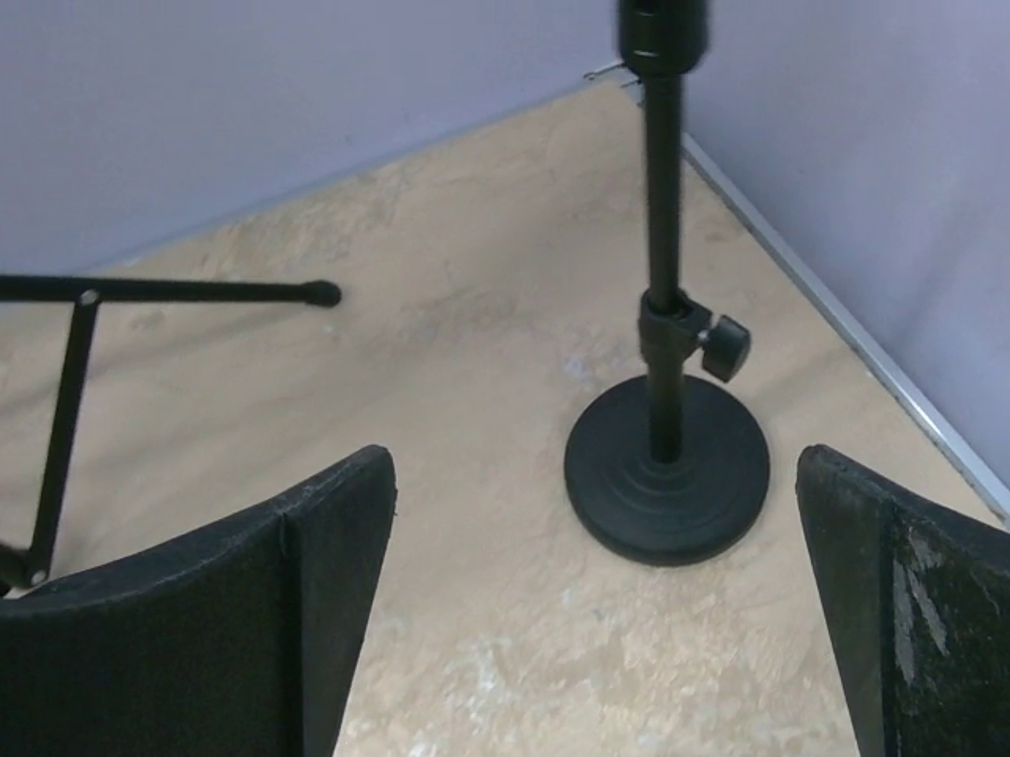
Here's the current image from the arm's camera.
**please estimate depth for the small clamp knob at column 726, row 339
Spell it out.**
twenty-five centimetres

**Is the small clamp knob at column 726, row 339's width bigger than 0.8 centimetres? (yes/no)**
yes

